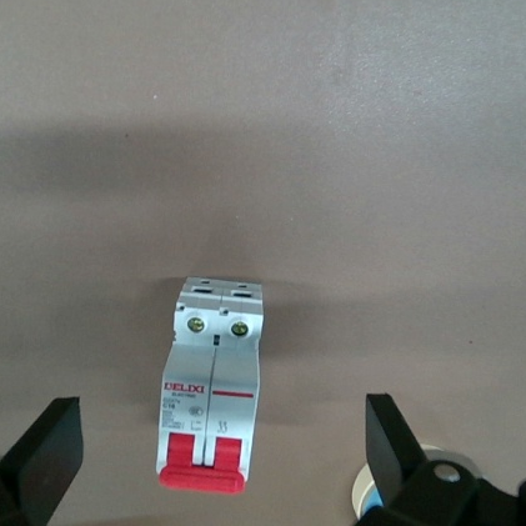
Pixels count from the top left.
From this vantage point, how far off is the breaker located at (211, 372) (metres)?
0.184 meters
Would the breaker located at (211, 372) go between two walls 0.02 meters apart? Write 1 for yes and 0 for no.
0
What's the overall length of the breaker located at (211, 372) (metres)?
0.088 meters
